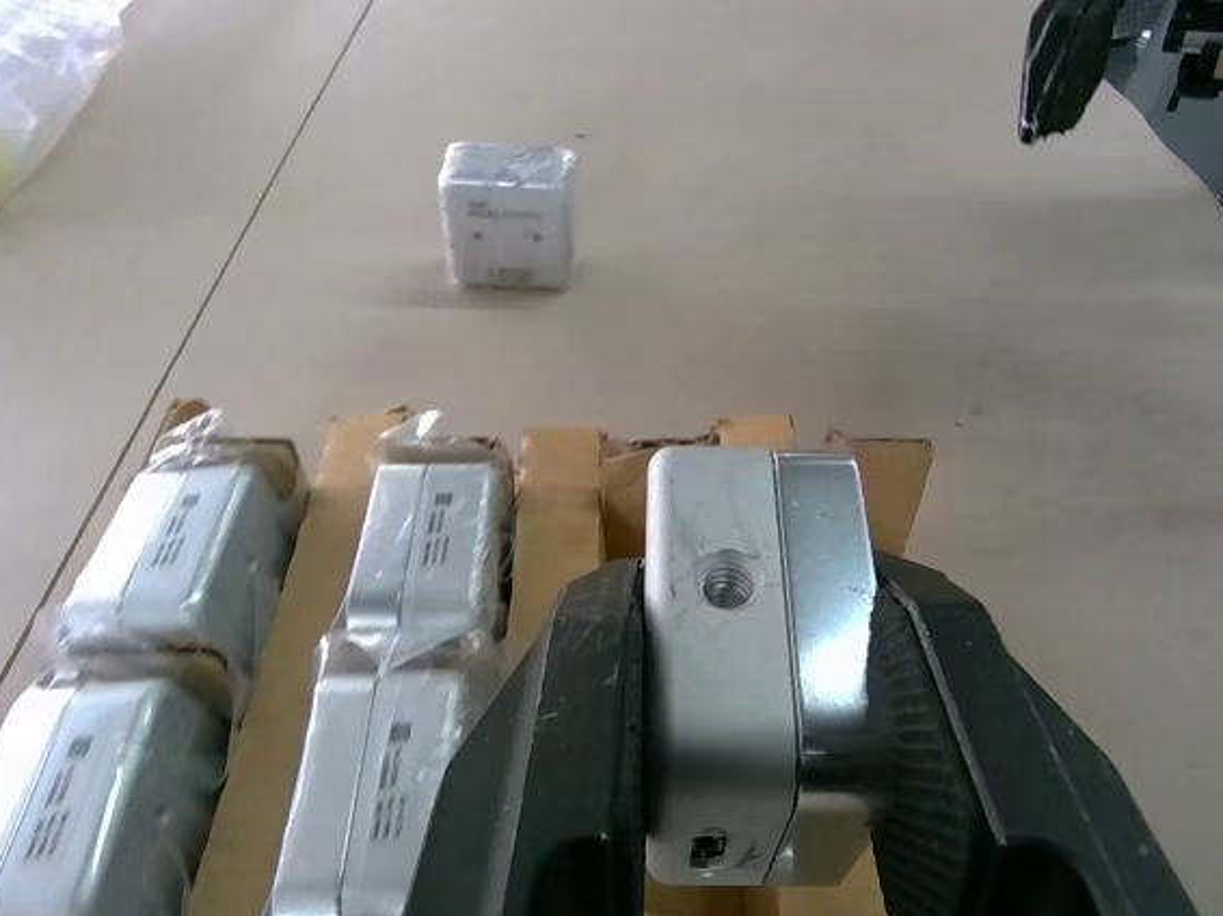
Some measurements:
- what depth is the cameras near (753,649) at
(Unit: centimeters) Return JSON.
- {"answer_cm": 7.5}
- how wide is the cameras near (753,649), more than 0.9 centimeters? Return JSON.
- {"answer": true}
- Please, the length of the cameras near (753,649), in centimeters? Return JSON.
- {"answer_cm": 4.4}
